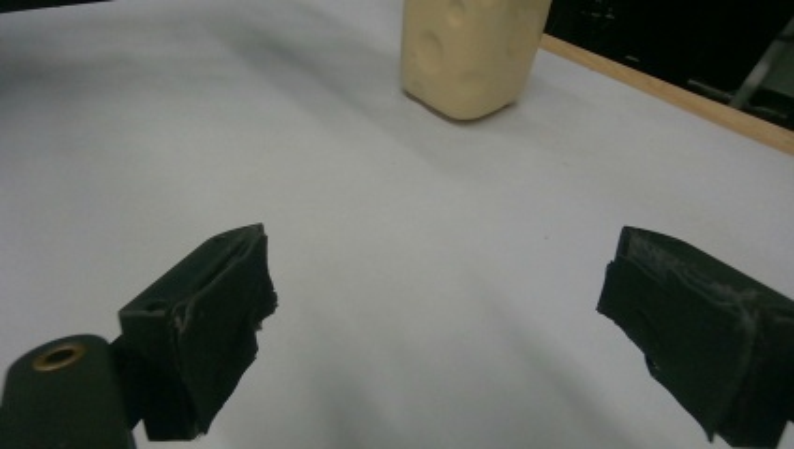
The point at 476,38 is 66 millimeters above the tabletop.
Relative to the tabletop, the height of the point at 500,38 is 65 millimeters.
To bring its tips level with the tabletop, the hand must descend 79 millimeters.
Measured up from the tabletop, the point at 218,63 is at 0 millimeters.
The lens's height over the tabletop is 163 millimeters.
